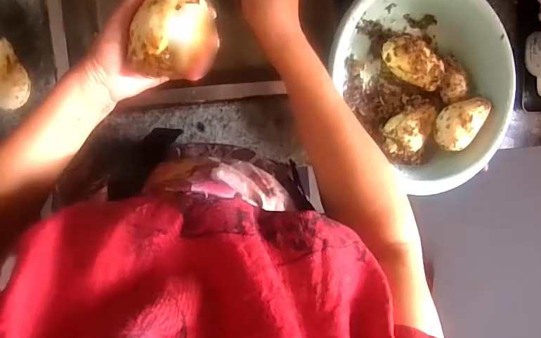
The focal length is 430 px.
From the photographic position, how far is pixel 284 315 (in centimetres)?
22.3

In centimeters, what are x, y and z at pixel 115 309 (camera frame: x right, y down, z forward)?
(-8.5, 8.0, 22.2)

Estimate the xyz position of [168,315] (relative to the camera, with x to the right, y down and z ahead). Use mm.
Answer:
(-54, 80, 222)

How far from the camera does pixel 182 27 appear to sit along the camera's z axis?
0.35 metres

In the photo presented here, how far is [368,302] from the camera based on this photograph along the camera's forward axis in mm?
282

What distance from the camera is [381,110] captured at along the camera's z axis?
61.4cm

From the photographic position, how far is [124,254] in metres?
0.25

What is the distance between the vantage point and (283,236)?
30.1 cm

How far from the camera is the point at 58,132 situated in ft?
1.21

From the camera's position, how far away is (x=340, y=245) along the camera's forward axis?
0.31 metres

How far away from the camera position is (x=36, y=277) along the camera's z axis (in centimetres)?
21.7

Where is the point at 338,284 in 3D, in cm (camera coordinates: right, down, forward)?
(4.7, 7.5, 27.6)
